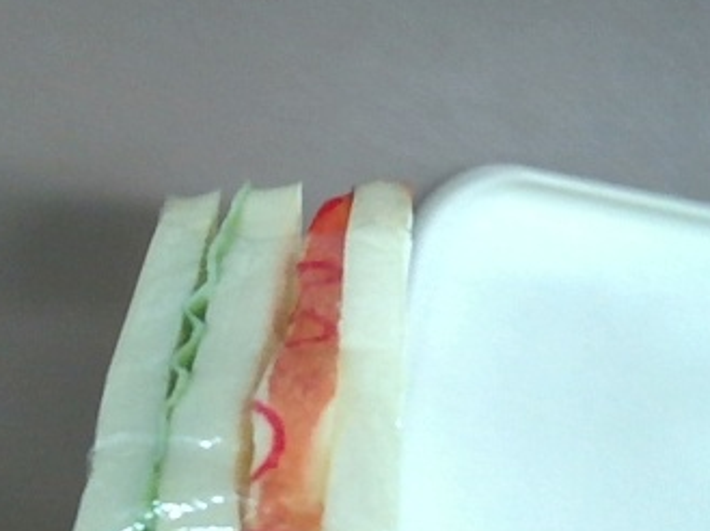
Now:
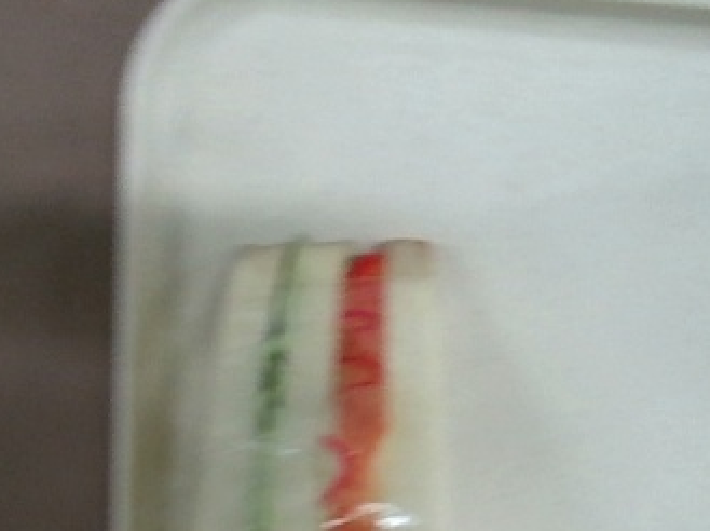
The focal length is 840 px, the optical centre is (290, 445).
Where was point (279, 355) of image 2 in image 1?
moved
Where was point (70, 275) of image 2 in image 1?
hidden
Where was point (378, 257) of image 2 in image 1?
moved
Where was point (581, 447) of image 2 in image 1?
[658, 491]
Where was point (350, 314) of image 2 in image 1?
moved
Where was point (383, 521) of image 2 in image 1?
moved
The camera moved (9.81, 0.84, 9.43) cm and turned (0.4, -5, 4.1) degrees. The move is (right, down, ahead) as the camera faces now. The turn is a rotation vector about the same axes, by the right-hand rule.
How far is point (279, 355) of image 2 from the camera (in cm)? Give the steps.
Same point in image 1: it moved, so can't triangulate
Estimated depth ≈ 17.6 cm
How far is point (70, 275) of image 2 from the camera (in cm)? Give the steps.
Same point in image 1: hidden, so can't triangulate
Estimated depth ≈ 21.8 cm
